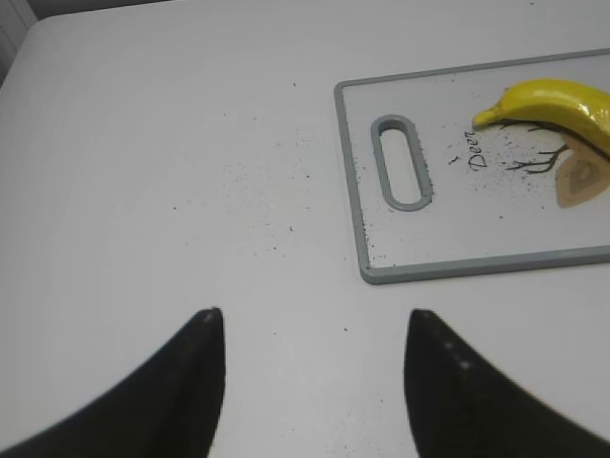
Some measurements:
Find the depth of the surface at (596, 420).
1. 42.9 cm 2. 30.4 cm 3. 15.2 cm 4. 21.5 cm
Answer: 2.
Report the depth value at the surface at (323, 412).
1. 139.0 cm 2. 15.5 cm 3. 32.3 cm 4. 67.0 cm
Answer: 3.
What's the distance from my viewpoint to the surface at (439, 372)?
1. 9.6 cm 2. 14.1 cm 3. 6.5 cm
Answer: 1.
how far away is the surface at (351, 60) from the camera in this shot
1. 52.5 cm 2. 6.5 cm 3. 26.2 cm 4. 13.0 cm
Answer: 1.
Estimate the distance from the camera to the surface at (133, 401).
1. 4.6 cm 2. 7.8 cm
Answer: 2.
